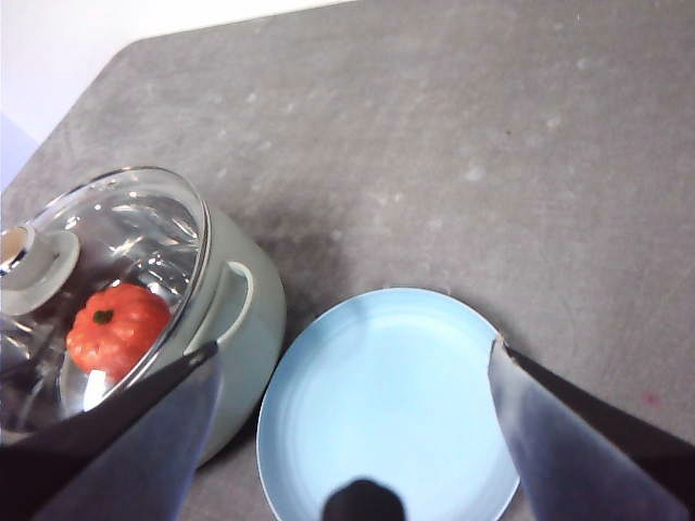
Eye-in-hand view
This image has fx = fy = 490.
The end effector reaches the blue plate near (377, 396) with its fingertips after moving 17 mm to the right, 162 mm down and 196 mm forward.
The gripper's remaining advance to be level with the lid near (131, 227) is 303 mm.
To center on the pumpkin, the arm must translate left.
Measured sideways from the fingers, the position of the lid near (131, 227) is 199 mm to the left.
